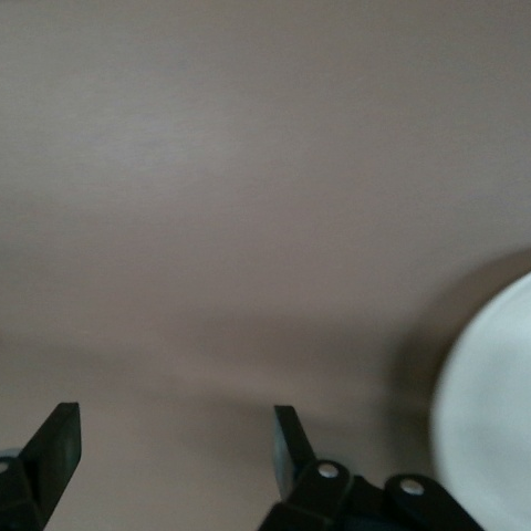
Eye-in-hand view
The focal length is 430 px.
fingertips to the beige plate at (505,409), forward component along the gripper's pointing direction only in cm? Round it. About 7 cm.
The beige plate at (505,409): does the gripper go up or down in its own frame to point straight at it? The gripper should go down.
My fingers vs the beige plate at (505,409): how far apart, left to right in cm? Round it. 18 cm right, more or less.
